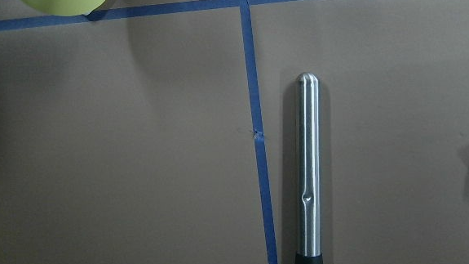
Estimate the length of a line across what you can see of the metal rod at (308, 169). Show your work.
Physical size ≈ 17.3 cm
Endpoints: (307, 73), (309, 256)
Size in pixels = √((309 − 307)² + (256 − 73)²) = 183 px
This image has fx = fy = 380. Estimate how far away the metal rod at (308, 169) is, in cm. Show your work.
Depth = focal length × physical size / size in pixels = 380 × 17.3 / 183 = 35.9 cm
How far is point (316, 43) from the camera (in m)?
0.380
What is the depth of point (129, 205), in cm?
37.2
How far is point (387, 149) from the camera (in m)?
0.383
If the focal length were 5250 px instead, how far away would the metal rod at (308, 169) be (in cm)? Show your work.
Depth = focal length × physical size / size in pixels = 5250 × 17.3 / 183 = 496.3 cm
